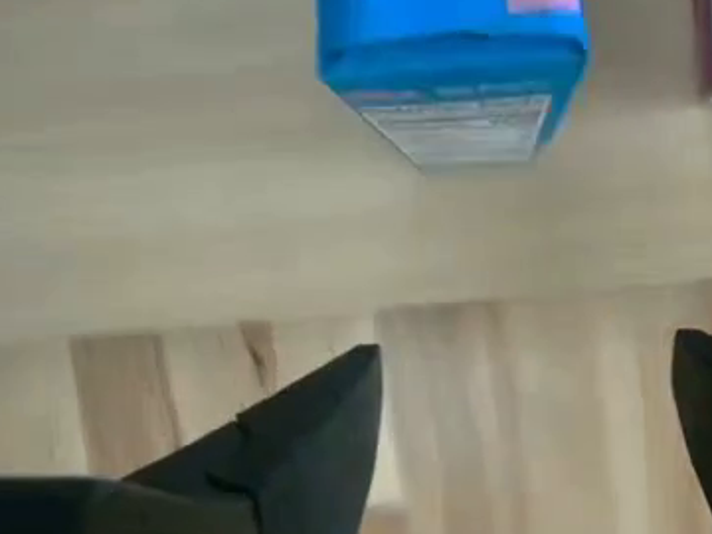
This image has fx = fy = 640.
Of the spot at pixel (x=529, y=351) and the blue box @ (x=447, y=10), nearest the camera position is the blue box @ (x=447, y=10).
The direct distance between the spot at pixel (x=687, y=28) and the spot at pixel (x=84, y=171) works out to 0.215 m.
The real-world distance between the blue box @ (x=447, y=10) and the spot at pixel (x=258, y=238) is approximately 0.147 m.
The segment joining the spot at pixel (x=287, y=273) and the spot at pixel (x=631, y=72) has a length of 0.136 m.
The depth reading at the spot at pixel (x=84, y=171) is 0.245 m.
